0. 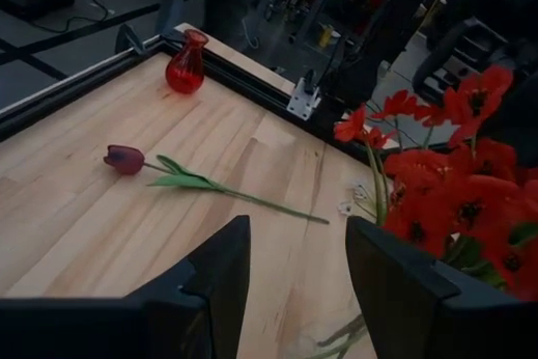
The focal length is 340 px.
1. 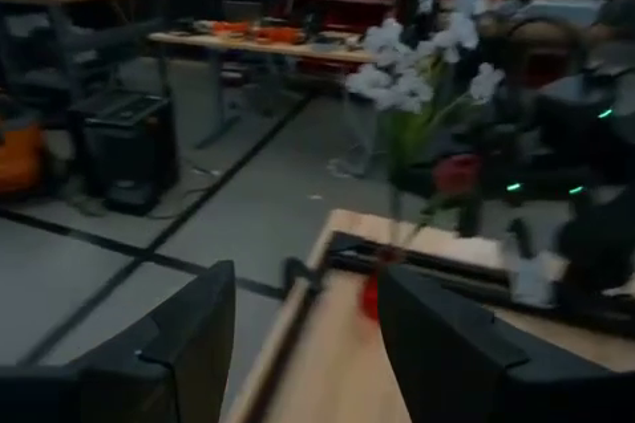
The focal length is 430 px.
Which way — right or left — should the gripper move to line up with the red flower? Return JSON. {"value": "right"}
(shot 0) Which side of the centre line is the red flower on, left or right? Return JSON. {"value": "left"}
